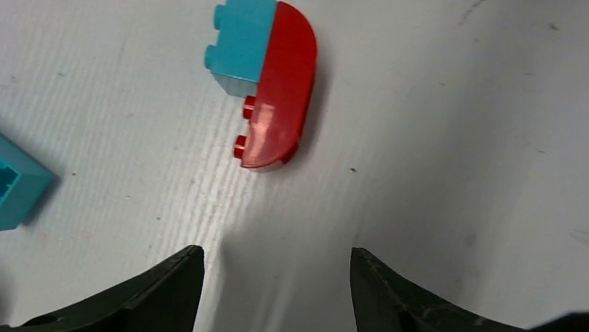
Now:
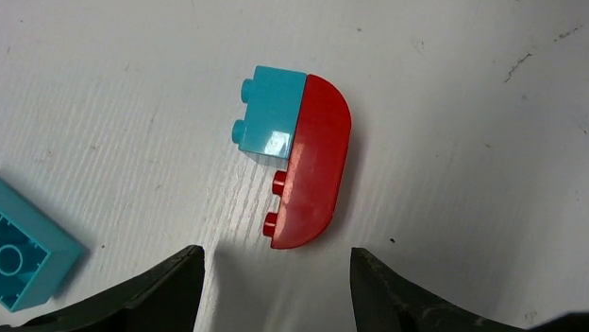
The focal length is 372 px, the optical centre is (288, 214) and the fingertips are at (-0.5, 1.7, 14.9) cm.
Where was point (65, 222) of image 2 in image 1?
[33, 150]
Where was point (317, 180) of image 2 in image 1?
[285, 104]
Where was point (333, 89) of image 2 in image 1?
[301, 16]
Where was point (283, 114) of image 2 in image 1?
[254, 40]
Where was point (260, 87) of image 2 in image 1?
[232, 13]
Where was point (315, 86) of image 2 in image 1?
[285, 13]
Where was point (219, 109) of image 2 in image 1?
[190, 37]
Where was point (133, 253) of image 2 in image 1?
[105, 180]
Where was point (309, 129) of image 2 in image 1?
[278, 55]
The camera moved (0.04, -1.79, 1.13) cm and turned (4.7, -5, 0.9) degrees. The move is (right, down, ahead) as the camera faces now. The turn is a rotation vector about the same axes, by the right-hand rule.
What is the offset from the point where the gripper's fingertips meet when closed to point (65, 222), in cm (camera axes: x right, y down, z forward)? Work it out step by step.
Match in image 1: (33, 150)
Lens distortion: small
Corrected for the turn = (33, 150) rotated by (-4.7, 5, -0.9) degrees = (80, 187)
Parallax in y = 187 − 222 = -35 px
Pixels from centre = 187 − 214 = -27 px
Depth = (focal length × move down − pixels from centre × move ahead) / parallax = (372 × (-1.79) − (-27) × 1.13) / (-35) = (-665.88 − (-30.51)) / (-35) = -635.37 / (-35) = 18.2 cm
Right of the camera = (x − centre x) × depth / focal length = (65 − 288) × 18.2 / 372 = -10.9 cm
Down from the camera = (y − centre y) × depth / focal length = (222 − 214) × 18.2 / 372 = 0.4 cm
From the fingertips = (right, down, depth) − fingertips = (-10.9, 0.4, 18.2) − (-0.5, 1.7, 14.9) = (-10.4, -1.3, 3.3) cm
Between the fingers? no
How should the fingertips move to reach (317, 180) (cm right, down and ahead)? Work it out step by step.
Match in image 1: (285, 104)
Lens distortion: small
Corrected for the turn = (285, 104) rotated by (-4.7, 5, -0.9) degrees = (316, 136)
Parallax in y = 136 − 180 = -44 px
Pixels from centre = 136 − 214 = -78 px
Depth = (focal length × move down − pixels from centre × move ahead) / parallax = (372 × (-1.79) − (-78) × 1.13) / (-44) = (-665.88 − (-88.14)) / (-44) = -577.74 / (-44) = 13.1 cm
Right of the camera = (x − centre x) × depth / focal length = (317 − 288) × 13.1 / 372 = 1.0 cm
Down from the camera = (y − centre y) × depth / focal length = (180 − 214) × 13.1 / 372 = -1.2 cm
From the fingertips = (right, down, depth) − fingertips = (1.0, -1.2, 13.1) − (-0.5, 1.7, 14.9) = (1.5, -2.9, -1.8) cm
Between the fingers? no
